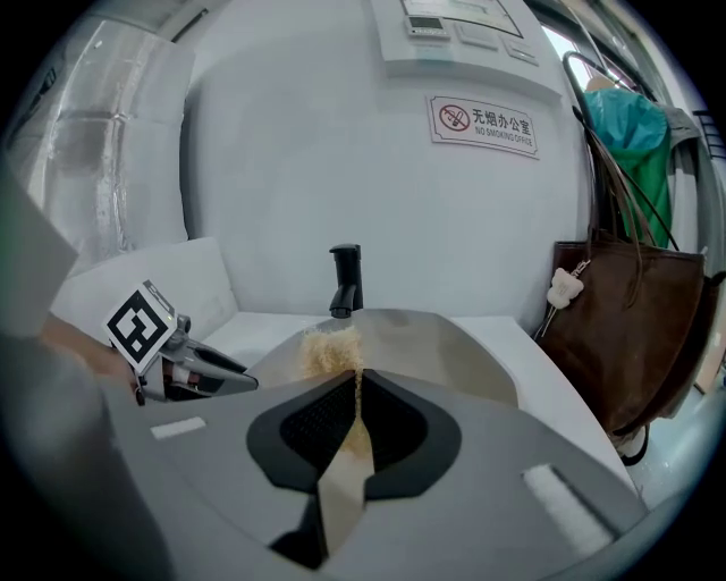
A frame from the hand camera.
Is the sponge near (329, 350) further away from the camera than the pan near (453, 339)? Reply YES or NO. Answer: NO
Of the surface at (247, 207) and the surface at (323, 434), which has the smaller depth? Answer: the surface at (323, 434)
How far away does the surface at (236, 377) sit from the point where this was shot (cm)? Answer: about 16.7 cm
What is the Euclidean distance between the sponge near (329, 350) and the pan near (453, 339) (cm)? Answer: about 13.9 cm
delta depth the surface at (401, 283) vs the surface at (410, 209) (cm)? Answer: about 4.9 cm
